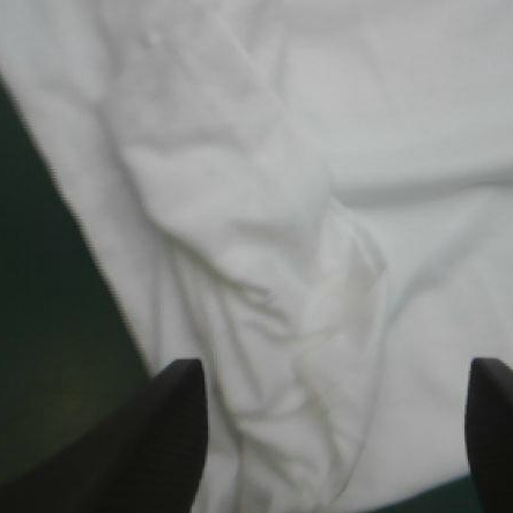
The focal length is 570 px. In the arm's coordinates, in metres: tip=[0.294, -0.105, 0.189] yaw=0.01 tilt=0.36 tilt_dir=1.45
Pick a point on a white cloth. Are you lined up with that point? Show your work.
White cloth: pixel (337, 199)
Where the gripper would land: (325, 324)
Error right in the picture ≈ 0.007 m
Error up in the picture ≈ 0.051 m
Picture right, in the arm's axes = (cos(yaw), sin(yaw)) = (cos(0.01), sin(0.01)) = (1.000, 0.010)
Picture up, in the arm's axes = (-sin(yaw), cos(yaw)) = (-0.010, 1.000)
Move = error right × picture right + error up × picture up = 0.007 × (1.000, 0.010) + 0.051 × (-0.010, 1.000) = (0.006, 0.051) m
Goal = tip + move = (0.294, -0.105) + (0.006, 0.051) = (0.300, -0.054) m
Distance to move = √(0.006² + 0.051²) = 0.051 m
Lined up (within 0.02 m)? 0.051 ≥ 0.02, so no
